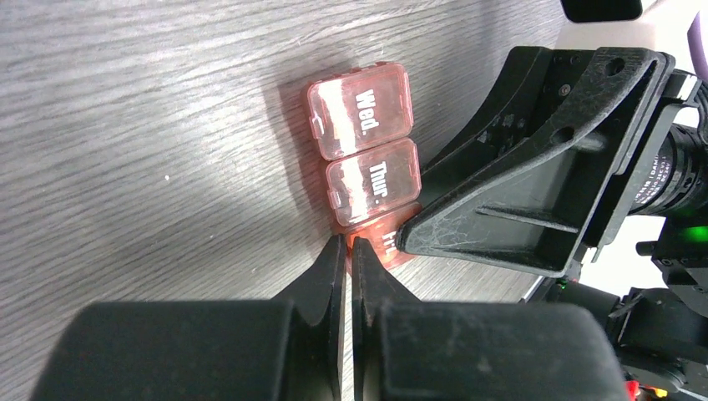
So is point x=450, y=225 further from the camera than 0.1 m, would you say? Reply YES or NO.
YES.
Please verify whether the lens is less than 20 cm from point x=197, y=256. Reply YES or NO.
YES.
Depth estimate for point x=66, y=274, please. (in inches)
3.9 in.
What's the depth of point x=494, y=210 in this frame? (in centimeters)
15.8 cm.
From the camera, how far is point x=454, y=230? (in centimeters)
15.8 cm.
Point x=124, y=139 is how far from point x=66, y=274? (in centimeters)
4.1 cm.
